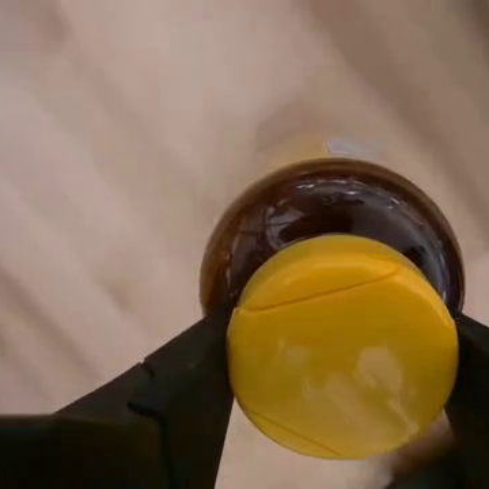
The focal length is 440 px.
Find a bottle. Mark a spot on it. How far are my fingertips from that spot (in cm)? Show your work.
Where the fingertips would meet: pixel (337, 323), depth ≈ 10.9 cm
Bottle: pixel (332, 265), depth ≈ 8.3 cm
Forward = object depth − fingertip depth = 8.3 − 10.9 = -2.6 cm
Right of the fingertips ≈ -0.4 cm
Down from the fingertips ≈ -1.5 cm
Straight-line distance = √(forward² + right² + down²) = √((-2.6)² + (-0.4)² + (-1.5)²) = 3.0 cm
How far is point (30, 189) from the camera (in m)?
0.272
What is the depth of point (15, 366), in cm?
30.2
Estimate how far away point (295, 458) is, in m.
0.323
